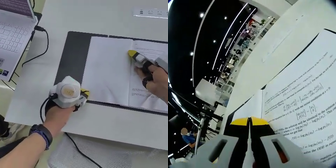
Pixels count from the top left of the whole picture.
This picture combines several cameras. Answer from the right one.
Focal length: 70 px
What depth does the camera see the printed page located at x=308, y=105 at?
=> 6.9 centimeters
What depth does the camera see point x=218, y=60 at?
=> 498.2 centimeters
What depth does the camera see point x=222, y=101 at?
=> 386.0 centimeters
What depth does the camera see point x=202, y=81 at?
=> 407.9 centimeters
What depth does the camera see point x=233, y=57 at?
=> 503.0 centimeters
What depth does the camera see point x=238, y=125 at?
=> 7.9 centimeters
